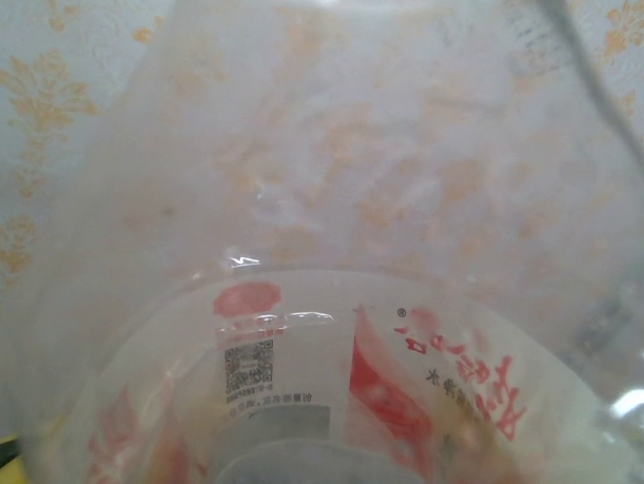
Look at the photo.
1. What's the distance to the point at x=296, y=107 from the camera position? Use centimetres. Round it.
Approximately 33 cm
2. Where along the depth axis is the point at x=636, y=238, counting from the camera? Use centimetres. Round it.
Approximately 44 cm
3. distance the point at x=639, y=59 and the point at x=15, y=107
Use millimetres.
Approximately 548 mm
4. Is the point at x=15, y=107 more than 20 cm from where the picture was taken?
Yep
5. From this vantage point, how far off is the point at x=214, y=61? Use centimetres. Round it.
Approximately 29 cm
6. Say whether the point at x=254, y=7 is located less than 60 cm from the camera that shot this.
Yep
